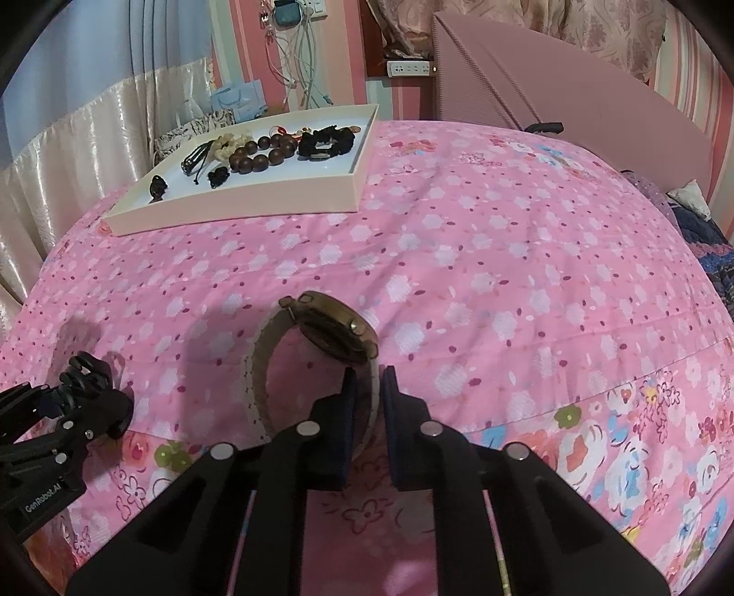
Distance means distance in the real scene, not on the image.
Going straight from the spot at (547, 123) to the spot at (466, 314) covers 102.2 cm.
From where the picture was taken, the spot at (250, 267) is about 18.4 cm away.
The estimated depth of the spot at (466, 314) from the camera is 14.4 cm.
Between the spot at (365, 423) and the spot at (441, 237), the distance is 13.0 cm.
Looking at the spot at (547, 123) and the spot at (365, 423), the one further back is the spot at (547, 123).
